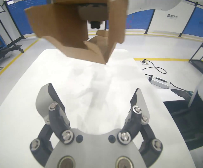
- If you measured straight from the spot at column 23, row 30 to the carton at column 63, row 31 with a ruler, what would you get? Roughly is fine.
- 383 cm
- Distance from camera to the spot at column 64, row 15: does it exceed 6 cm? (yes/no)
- Yes
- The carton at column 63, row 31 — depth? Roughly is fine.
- 12 cm
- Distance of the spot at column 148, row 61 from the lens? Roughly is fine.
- 150 cm
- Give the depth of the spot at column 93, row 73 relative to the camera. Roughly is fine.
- 36 cm
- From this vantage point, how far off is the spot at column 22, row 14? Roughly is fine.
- 202 cm
